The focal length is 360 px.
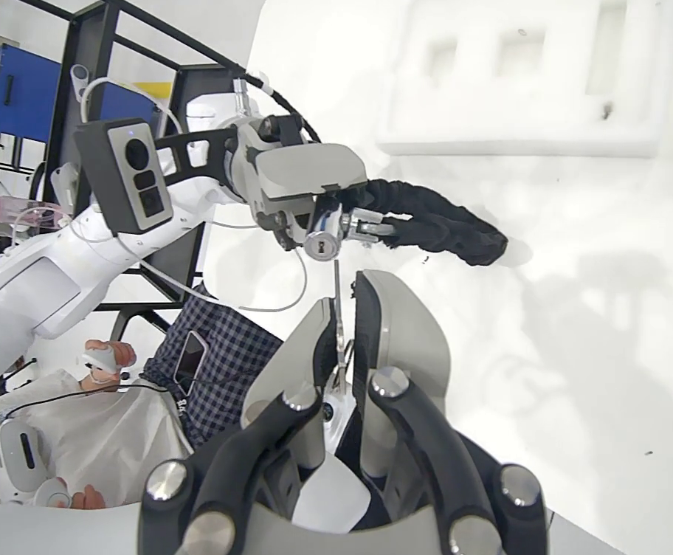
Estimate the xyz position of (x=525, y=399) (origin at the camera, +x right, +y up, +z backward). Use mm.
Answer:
(213, -138, -378)

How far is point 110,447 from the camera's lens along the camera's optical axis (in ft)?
2.376

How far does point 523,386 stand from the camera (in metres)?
0.379

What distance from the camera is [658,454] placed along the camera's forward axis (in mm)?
298

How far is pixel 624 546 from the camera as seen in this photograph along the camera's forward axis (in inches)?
12.04

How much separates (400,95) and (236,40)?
163.9 cm

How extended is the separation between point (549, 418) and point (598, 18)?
0.416 meters

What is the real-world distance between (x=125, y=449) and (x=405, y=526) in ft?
2.889

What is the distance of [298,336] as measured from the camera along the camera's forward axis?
0.110m

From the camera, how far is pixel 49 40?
10.275 feet

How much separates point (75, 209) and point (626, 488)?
3.896 feet

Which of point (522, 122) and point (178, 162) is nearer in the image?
point (178, 162)

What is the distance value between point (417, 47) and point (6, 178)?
348.7 centimetres

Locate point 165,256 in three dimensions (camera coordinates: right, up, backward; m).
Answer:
(-0.616, 0.075, -1.292)

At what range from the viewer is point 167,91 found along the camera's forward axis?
6.659 feet

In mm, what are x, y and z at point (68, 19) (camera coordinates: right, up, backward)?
(-753, 725, -992)

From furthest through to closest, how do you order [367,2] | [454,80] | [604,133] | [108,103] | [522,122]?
[108,103] → [367,2] → [454,80] → [522,122] → [604,133]

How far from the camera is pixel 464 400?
42.0cm

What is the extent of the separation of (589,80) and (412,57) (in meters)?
0.212

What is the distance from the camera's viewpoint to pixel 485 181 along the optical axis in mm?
416

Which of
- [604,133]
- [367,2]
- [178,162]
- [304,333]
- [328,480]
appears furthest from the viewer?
[367,2]

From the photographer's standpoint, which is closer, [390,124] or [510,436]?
[510,436]

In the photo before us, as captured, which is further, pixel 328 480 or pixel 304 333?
pixel 328 480
